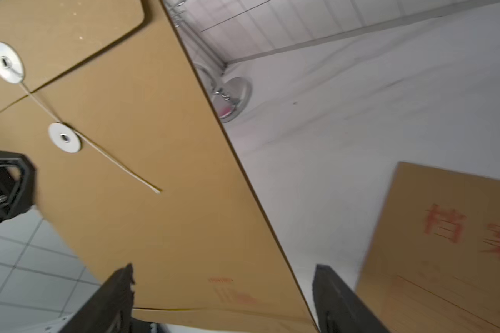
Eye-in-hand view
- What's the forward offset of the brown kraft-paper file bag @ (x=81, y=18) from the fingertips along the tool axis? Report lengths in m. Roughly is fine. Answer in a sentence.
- The forward distance from the fingertips along the approach axis to the brown kraft-paper file bag @ (x=81, y=18) is 0.08 meters.
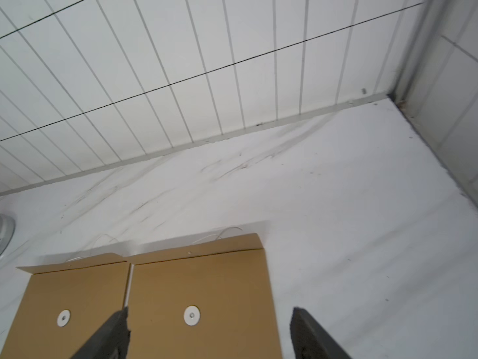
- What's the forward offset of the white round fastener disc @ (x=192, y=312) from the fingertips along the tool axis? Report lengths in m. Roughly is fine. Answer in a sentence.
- The forward distance from the fingertips along the approach axis to the white round fastener disc @ (x=192, y=312) is 0.17 meters.
